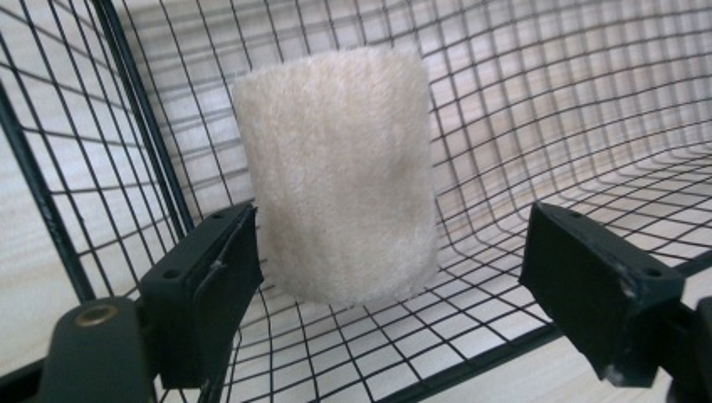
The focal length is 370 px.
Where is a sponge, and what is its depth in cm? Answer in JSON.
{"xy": [333, 108], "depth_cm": 10.0}
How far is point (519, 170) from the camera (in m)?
0.189
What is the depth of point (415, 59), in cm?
10.9
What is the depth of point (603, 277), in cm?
6.9
